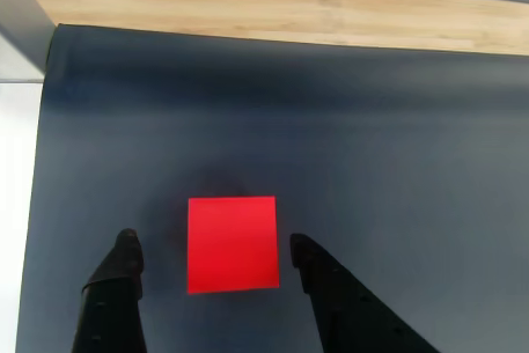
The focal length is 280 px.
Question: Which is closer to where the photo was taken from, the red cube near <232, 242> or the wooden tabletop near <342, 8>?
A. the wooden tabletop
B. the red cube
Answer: B. the red cube

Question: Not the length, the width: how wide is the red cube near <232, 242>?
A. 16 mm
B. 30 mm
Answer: B. 30 mm

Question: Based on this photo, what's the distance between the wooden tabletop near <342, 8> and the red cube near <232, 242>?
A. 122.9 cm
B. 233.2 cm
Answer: A. 122.9 cm

